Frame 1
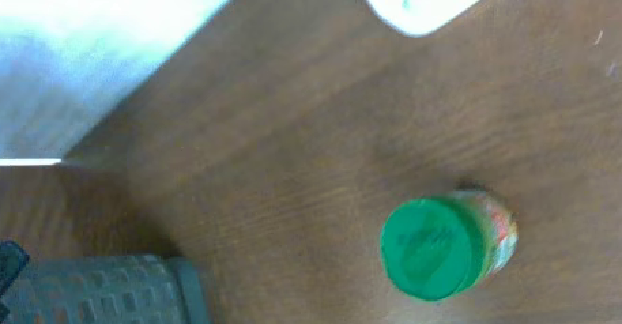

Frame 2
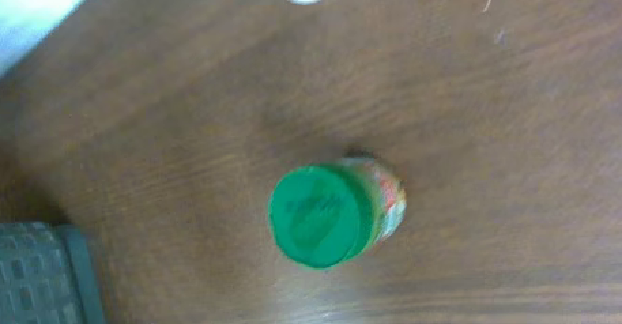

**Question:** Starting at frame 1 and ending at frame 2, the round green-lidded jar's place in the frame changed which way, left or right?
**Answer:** left

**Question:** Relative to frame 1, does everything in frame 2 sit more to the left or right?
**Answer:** left

